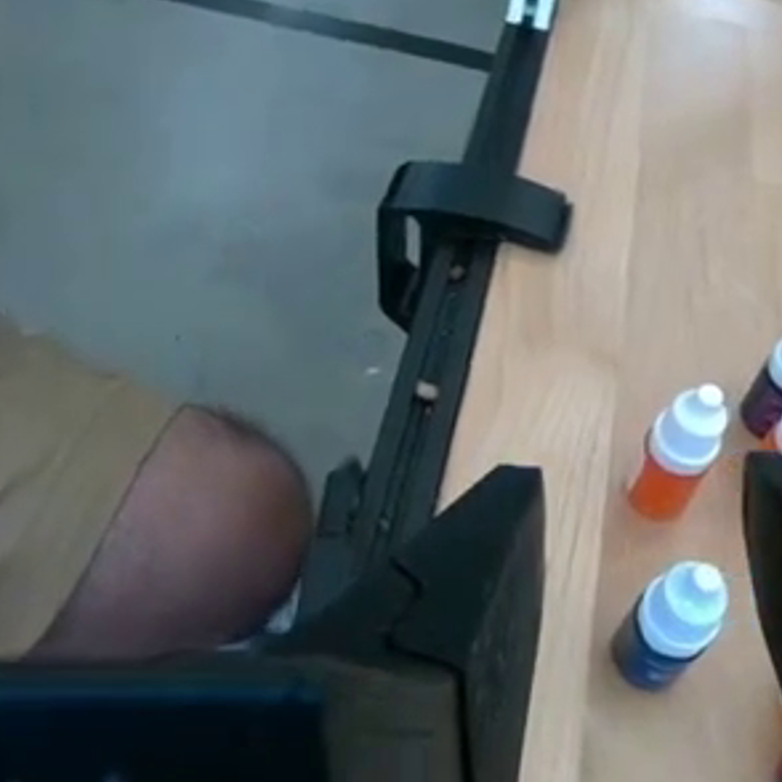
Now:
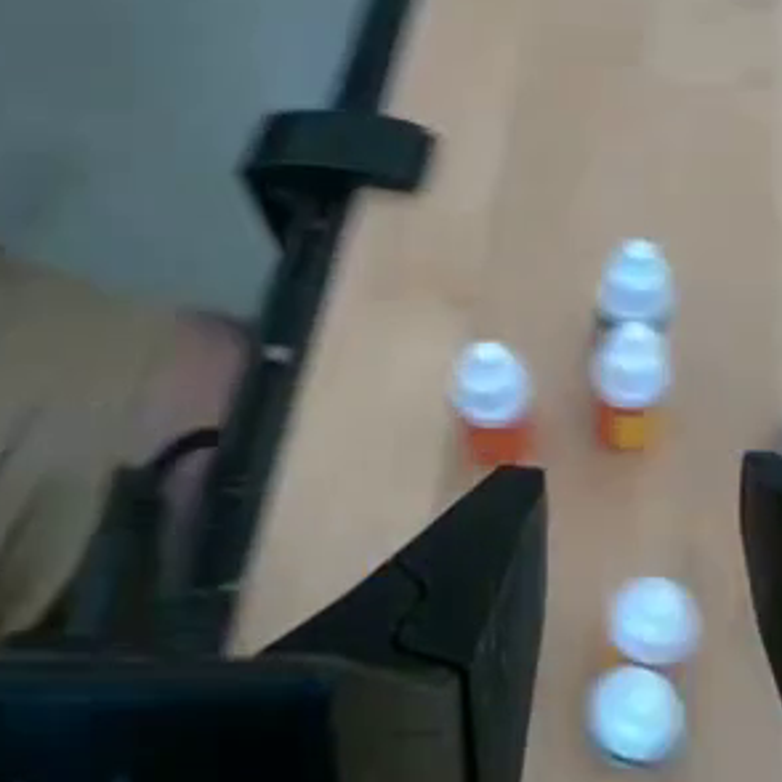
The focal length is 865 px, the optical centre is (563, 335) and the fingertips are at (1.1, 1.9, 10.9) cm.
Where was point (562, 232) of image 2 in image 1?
[697, 309]
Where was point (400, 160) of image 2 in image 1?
[543, 222]
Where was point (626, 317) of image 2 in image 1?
out of view
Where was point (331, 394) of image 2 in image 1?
[486, 436]
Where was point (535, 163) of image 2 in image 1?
[664, 243]
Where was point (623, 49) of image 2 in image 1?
[732, 155]
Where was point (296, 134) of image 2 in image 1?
[438, 183]
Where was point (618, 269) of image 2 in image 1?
out of view
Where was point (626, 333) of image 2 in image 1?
out of view
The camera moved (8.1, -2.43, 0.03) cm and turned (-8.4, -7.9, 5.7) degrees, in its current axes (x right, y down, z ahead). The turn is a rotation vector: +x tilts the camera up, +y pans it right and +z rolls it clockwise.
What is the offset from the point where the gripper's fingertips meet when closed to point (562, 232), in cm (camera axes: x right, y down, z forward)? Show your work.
Match in image 1: (697, 309)
Lens distortion: small
Without the rotation = (697, 309) rotated by (8.4, 7.9, -5.7) degrees = (816, 158)
Shift in x = 816 − 562 = 254 px
Pixels from centre = 816 − 563 = 253 px
Depth = (focal length × move right − pixels from centre × move ahead) / shift = (865 × 8.1 − 253 × 0.03) / 254 = (7006.5 − 7.59) / 254 = 6998.91 / 254 = 27.6 cm
Right of the camera = (x − centre x) × depth / focal length = (562 − 563) × 27.6 / 865 = 0.0 cm
Down from the camera = (y − centre y) × depth / focal length = (232 − 335) × 27.6 / 865 = -3.3 cm
Offset = (right, down, depth) − fingertips = (0.0, -3.3, 27.6) − (1.1, 1.9, 10.9) = (-1.1, -5.2, 16.7) cm
Between the fingers? no
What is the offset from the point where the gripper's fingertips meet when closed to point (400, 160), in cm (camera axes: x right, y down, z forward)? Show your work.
Match in image 1: (543, 222)
Lens distortion: small
Without the rotation = (543, 222) rotated by (8.4, 7.9, -5.7) degrees = (646, 85)
Shift in x = 646 − 400 = 246 px
Pixels from centre = 646 − 563 = 83 px
Depth = (focal length × move right − pixels from centre × move ahead) / shift = (865 × 8.1 − 83 × 0.03) / 246 = (7006.5 − 2.49) / 246 = 7004.01 / 246 = 28.5 cm
Right of the camera = (x − centre x) × depth / focal length = (400 − 563) × 28.5 / 865 = -5.4 cm
Down from the camera = (y − centre y) × depth / focal length = (160 − 335) × 28.5 / 865 = -5.8 cm
Offset = (right, down, depth) − fingertips = (-5.4, -5.8, 28.5) − (1.1, 1.9, 10.9) = (-6.5, -7.7, 17.6) cm
Between the fingers? no
